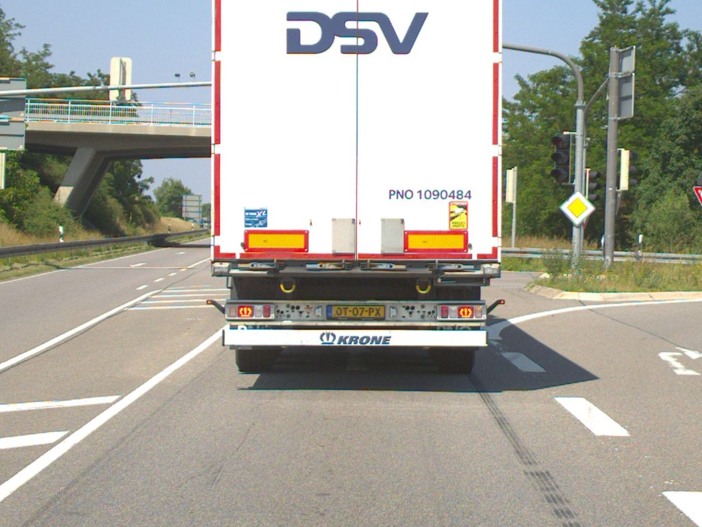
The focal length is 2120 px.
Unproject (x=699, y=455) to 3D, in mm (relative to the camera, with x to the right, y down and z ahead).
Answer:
(2333, 1278, 14207)

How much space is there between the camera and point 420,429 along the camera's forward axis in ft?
51.5

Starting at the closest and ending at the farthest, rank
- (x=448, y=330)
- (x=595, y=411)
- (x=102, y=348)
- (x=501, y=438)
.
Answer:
(x=501, y=438)
(x=595, y=411)
(x=448, y=330)
(x=102, y=348)

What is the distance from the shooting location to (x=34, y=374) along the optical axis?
2079cm

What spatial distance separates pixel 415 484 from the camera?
12172 mm

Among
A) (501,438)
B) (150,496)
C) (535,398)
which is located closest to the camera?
(150,496)

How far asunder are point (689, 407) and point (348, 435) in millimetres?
4056

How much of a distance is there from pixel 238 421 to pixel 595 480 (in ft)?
13.8

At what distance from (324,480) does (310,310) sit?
851cm

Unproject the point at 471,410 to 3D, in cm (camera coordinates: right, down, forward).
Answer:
(102, 124, 1802)

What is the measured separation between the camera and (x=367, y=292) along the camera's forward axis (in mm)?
20469

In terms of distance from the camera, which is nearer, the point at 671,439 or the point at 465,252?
the point at 671,439

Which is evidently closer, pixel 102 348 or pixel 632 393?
pixel 632 393

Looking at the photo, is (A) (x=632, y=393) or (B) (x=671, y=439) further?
(A) (x=632, y=393)

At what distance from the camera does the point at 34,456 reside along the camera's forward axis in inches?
531

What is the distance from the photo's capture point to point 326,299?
2044 centimetres

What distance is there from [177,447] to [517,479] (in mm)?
2709

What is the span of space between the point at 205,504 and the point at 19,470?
183 centimetres

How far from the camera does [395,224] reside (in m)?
18.6

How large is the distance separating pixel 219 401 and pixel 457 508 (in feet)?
22.2

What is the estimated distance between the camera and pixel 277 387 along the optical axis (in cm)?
1919

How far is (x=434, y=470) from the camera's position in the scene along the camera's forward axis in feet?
43.0

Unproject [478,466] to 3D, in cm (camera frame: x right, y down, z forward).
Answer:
(80, 127, 1340)
